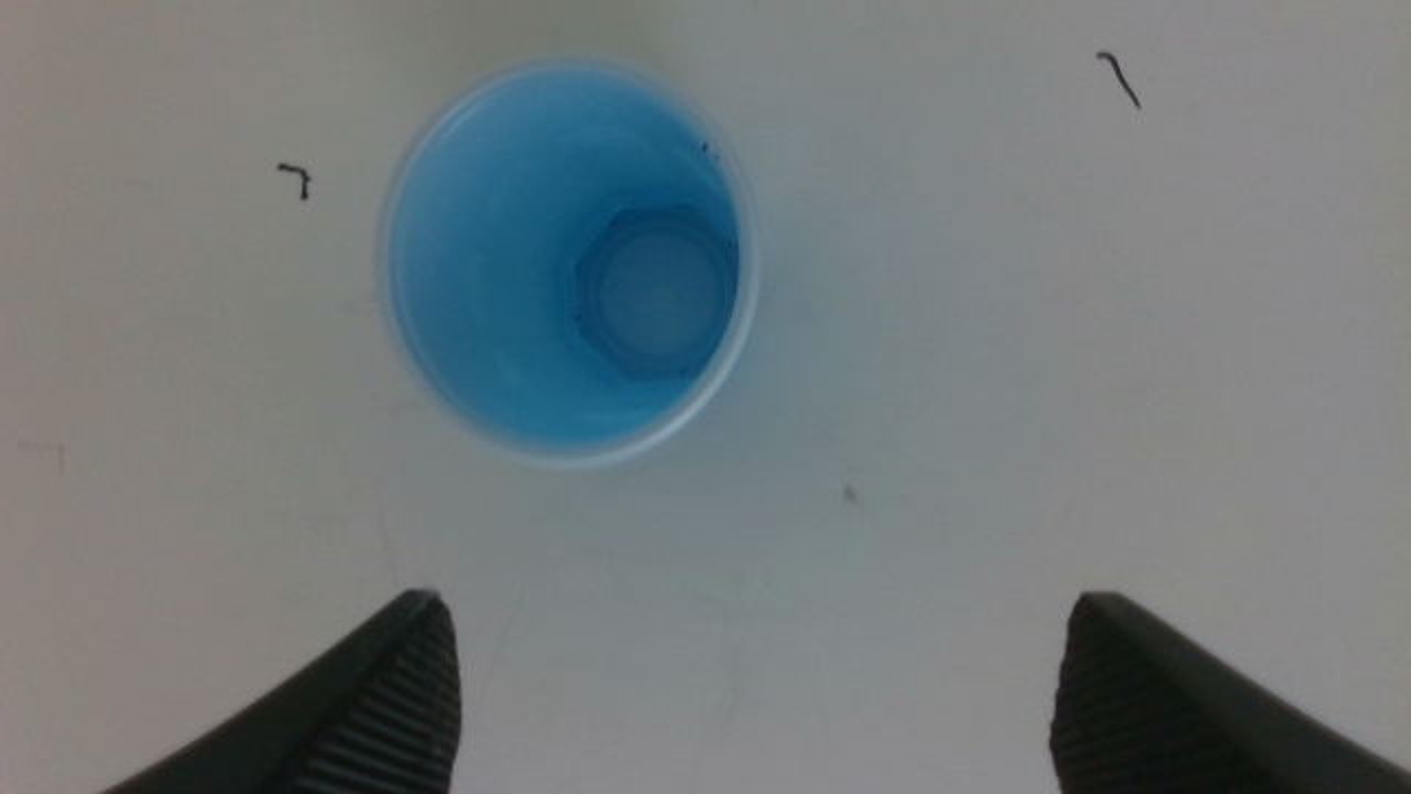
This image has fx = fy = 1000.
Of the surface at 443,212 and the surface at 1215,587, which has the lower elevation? It's the surface at 1215,587.
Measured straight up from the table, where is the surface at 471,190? Its height is 2.7 inches.
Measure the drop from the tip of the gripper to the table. The drop is 5.9 inches.
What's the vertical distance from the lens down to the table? It's 10.6 inches up.
